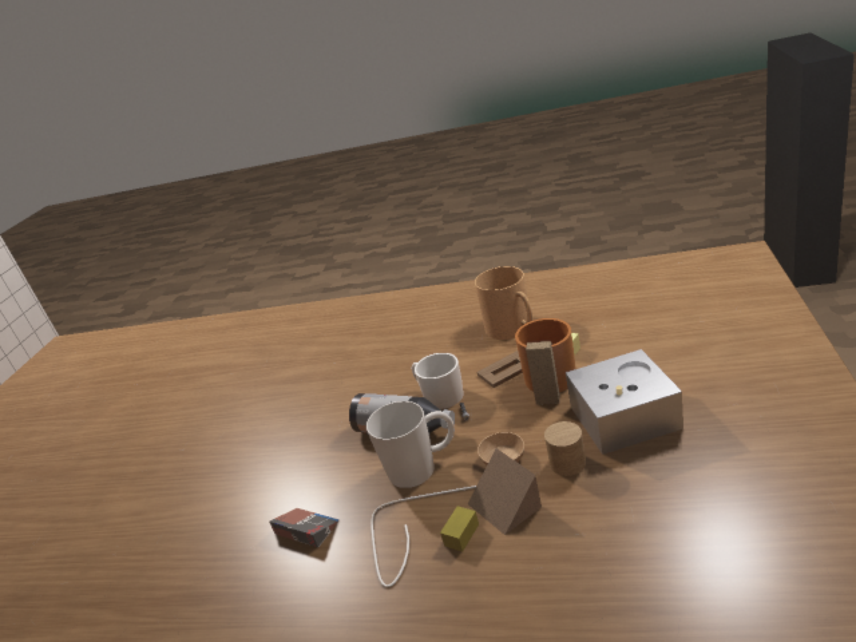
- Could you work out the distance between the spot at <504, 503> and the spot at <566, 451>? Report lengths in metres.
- 0.117 m.
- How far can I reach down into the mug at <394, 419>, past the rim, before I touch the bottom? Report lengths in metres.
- 0.103 m.
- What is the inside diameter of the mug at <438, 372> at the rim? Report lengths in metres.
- 0.073 m.
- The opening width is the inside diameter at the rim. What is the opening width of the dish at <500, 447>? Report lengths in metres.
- 0.070 m.
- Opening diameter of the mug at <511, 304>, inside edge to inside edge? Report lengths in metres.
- 0.095 m.
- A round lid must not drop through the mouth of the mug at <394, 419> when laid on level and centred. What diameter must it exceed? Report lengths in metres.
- 0.087 m.
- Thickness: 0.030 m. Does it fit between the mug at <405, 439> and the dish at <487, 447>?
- Yes.
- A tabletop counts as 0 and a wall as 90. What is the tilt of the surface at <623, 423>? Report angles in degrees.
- 90°.
